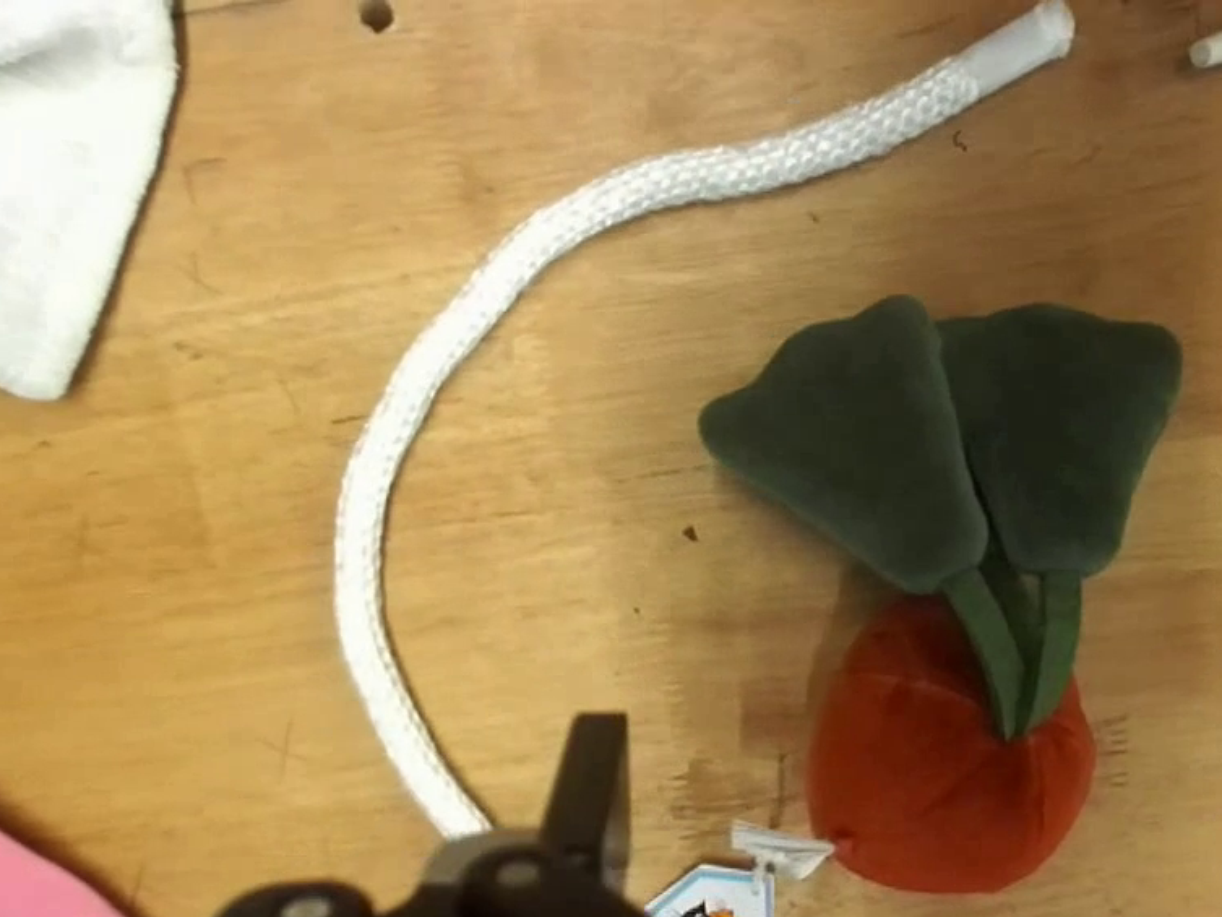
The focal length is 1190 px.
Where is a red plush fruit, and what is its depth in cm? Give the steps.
Location: (942, 805)
Edge pixels: (829, 690), (1060, 841)
Apparent span = sqrt((1060 - 829)^2 + (841 - 690)^2) = 276 px
Actual span ≈ 7.0 cm
Depth = focal length * actual span / apparent span = 1190 * 7.0 / 276 = 30.2 cm
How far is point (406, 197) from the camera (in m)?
0.337
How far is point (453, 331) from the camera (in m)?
0.333
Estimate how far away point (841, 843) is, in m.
0.310
